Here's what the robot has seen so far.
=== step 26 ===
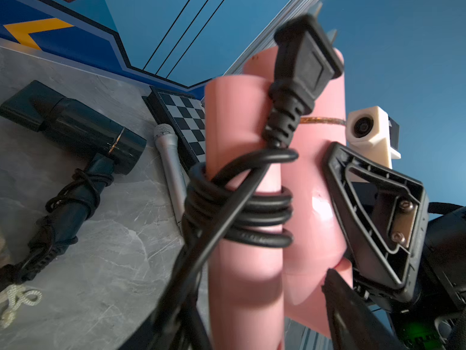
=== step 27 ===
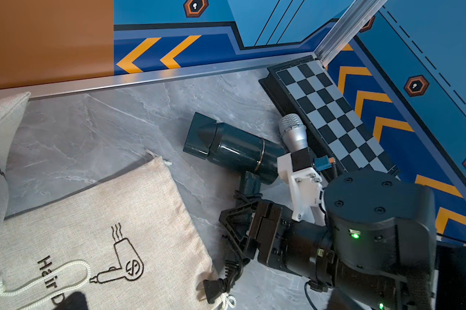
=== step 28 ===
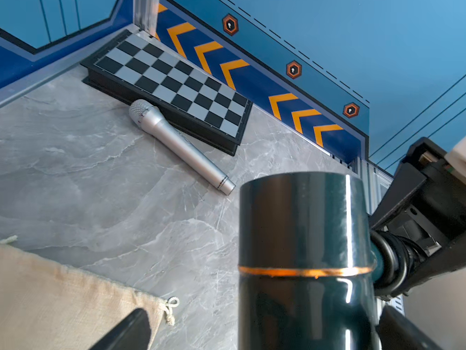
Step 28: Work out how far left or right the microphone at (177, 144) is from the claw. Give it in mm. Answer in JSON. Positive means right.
{"right_mm": -164}
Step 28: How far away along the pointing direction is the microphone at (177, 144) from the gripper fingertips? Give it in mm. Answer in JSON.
{"answer_mm": 362}
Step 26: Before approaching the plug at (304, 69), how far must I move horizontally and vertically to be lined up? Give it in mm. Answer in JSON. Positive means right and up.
{"right_mm": 16, "up_mm": 84}
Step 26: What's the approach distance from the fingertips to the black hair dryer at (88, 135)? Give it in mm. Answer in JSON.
{"answer_mm": 217}
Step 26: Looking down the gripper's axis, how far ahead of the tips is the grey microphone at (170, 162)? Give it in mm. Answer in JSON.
{"answer_mm": 316}
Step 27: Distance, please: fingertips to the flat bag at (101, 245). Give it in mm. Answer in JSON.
{"answer_mm": 261}
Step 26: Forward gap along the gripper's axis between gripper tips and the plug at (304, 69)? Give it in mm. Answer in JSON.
{"answer_mm": 19}
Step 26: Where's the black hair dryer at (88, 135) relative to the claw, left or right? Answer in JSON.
{"answer": "left"}
